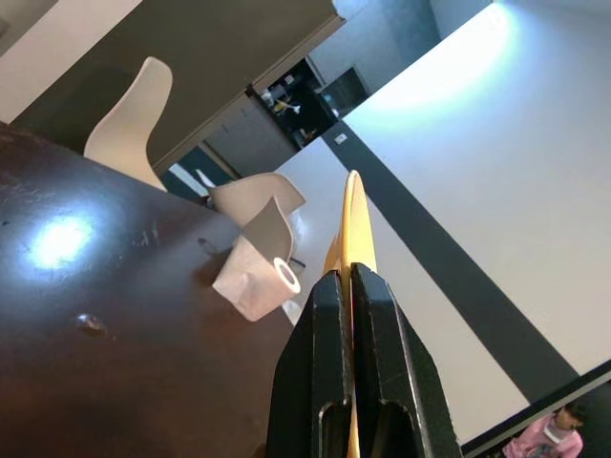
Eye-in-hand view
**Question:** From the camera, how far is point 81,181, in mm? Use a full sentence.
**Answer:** The estimated depth of point 81,181 from the camera is 478 mm.

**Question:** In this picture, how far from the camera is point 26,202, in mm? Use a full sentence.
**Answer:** The distance from the camera to point 26,202 is 372 mm.

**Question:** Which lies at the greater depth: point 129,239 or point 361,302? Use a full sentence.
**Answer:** As for point 129,239 and point 361,302, the farther away is point 129,239.

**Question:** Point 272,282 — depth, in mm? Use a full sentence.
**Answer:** Point 272,282 has a depth from the camera of 624 mm.

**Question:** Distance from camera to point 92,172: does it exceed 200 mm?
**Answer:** Yes.

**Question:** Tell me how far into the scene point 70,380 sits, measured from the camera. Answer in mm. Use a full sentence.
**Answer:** The z-distance from the camera to point 70,380 is 296 mm.

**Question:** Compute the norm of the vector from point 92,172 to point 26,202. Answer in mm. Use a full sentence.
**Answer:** Point 92,172 and point 26,202 are 152 mm apart.

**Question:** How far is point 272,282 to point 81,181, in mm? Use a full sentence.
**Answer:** As the crow flies, point 272,282 to point 81,181 is 304 mm.

